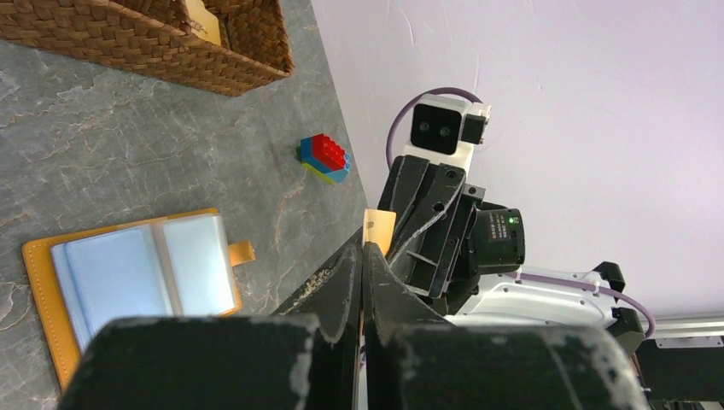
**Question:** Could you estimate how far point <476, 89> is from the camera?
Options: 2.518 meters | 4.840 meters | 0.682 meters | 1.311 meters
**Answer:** 0.682 meters

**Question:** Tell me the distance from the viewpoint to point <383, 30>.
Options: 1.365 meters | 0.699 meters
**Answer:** 0.699 meters

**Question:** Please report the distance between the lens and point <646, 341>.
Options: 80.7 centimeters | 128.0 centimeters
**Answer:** 80.7 centimeters

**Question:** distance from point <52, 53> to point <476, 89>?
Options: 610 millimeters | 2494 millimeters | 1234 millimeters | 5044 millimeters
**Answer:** 610 millimeters

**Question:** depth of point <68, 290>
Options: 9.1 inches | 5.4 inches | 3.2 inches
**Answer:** 9.1 inches

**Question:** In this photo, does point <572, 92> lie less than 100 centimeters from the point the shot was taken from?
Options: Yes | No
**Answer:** Yes

